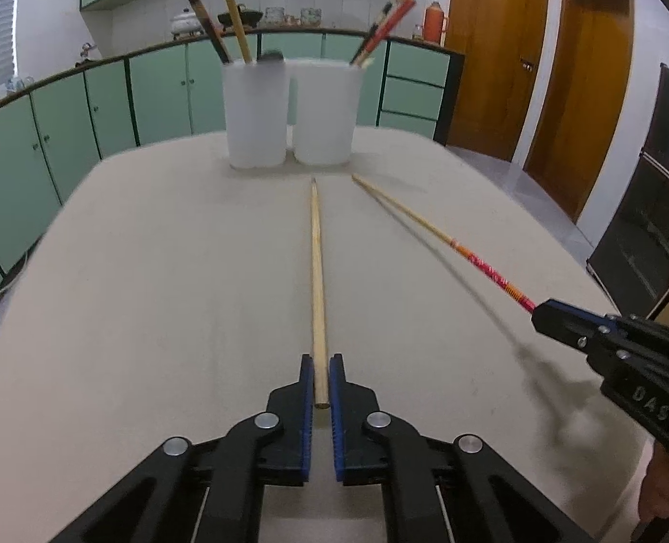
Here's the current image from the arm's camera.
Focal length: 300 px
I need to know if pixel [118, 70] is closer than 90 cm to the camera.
Nope
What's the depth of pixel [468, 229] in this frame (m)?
0.259 m
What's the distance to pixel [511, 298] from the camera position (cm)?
19.5 cm
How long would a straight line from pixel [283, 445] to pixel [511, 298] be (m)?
0.198 m
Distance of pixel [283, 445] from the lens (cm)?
6.7 cm
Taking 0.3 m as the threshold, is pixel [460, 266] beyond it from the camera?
Nope
